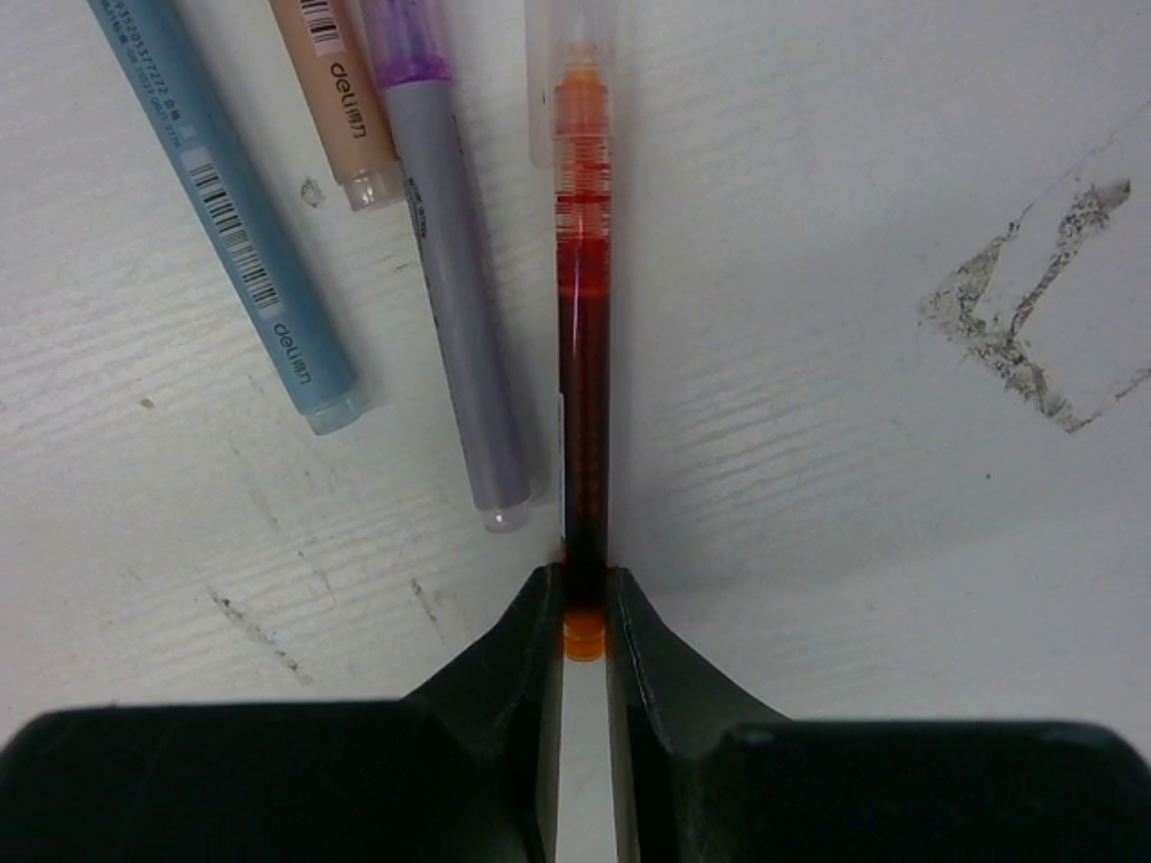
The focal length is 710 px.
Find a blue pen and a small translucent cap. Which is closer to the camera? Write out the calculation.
Blue pen: at (146, 35), depth ≈ 11.2 cm
Small translucent cap: at (342, 412), depth ≈ 13.8 cm
Depths: 11.2 < 13.8
Closer to the camera: blue pen
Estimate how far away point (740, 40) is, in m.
0.119
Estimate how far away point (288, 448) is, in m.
0.142
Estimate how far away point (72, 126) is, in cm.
12.2
